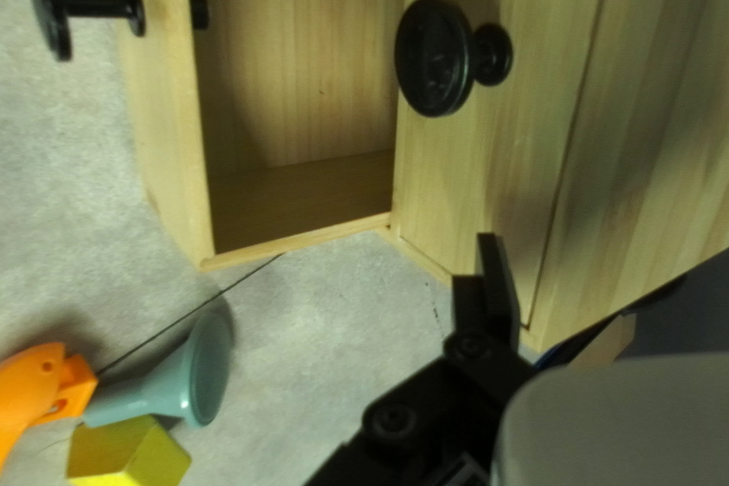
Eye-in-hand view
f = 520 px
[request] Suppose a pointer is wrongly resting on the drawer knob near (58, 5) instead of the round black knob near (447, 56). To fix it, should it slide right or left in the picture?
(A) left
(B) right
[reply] (B) right
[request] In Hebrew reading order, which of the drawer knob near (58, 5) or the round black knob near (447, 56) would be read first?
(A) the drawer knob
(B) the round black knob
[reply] (B) the round black knob
